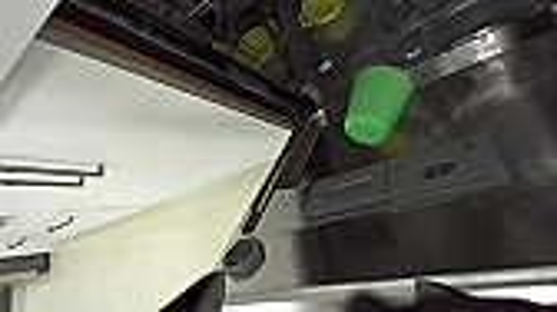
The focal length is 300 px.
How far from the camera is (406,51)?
0.717 m

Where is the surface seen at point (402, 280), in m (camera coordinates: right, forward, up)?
(0.092, 0.221, -0.092)

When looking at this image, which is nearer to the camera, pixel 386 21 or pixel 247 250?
pixel 247 250

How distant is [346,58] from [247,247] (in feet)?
2.090

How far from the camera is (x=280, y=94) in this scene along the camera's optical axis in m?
0.731

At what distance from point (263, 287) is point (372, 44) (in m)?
0.685

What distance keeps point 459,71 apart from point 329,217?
0.442 metres

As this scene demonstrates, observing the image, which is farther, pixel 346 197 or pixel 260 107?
pixel 260 107

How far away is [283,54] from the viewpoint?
0.870 metres

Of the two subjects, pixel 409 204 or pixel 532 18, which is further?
pixel 532 18

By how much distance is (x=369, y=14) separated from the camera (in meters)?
0.791

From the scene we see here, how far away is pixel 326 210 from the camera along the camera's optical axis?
34.5 centimetres

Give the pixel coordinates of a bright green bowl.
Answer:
[376, 104]

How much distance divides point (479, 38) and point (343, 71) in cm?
32.0

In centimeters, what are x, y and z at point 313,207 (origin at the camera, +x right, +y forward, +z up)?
(4.4, 36.9, -6.3)

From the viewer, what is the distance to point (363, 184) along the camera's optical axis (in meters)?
0.347

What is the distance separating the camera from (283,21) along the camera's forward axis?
0.862 m

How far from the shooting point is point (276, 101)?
2.387 feet
